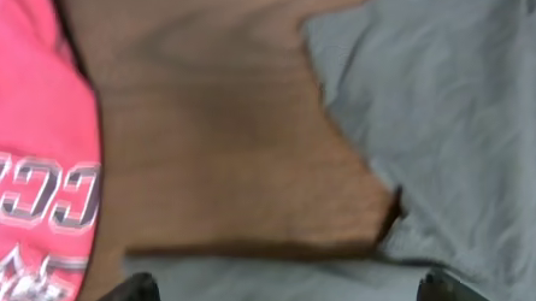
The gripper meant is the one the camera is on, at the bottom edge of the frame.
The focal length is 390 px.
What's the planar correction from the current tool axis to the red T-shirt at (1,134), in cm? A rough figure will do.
left by 22, down by 4
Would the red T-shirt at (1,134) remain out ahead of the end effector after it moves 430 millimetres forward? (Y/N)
N.
